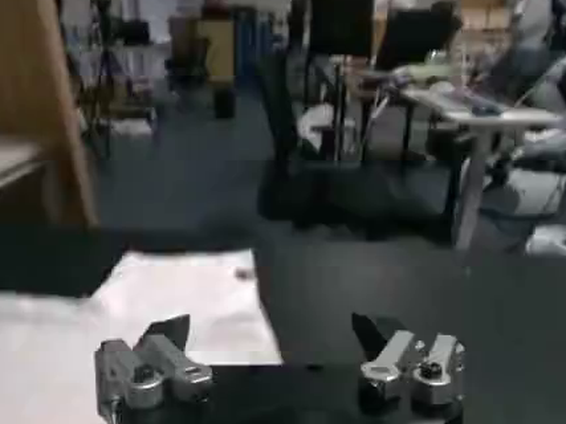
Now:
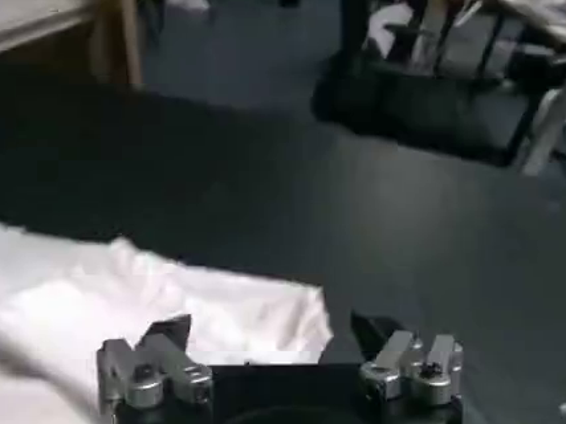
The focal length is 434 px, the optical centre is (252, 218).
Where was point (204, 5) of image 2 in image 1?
[148, 129]
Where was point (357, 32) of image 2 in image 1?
[285, 139]
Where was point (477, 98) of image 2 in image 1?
[409, 174]
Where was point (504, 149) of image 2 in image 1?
[441, 215]
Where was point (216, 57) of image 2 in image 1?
[164, 174]
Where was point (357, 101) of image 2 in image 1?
[298, 198]
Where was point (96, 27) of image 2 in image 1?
[47, 168]
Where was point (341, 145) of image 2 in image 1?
[282, 250]
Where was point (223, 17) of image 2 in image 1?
[167, 137]
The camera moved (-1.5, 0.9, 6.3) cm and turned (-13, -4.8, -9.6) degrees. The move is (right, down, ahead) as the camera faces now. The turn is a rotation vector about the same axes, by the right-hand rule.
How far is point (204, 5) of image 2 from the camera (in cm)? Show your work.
In image 1: (148, 129)
Lens distortion: small
With the camera's turn undone = (148, 129) rotated by (13, 4.8, 9.6) degrees = (205, 7)
Disparity in y = 7 - 5 = 2 px, too small to triangulate
Estimated depth: about 438.5 cm
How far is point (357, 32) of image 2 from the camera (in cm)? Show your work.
In image 1: (285, 139)
Lens distortion: small
With the camera's turn undone = (285, 139) rotated by (13, 4.8, 9.6) degrees = (348, 40)
Disparity in x = 348 - 357 = -9 px, too small to triangulate
Estimated depth: about 146.8 cm
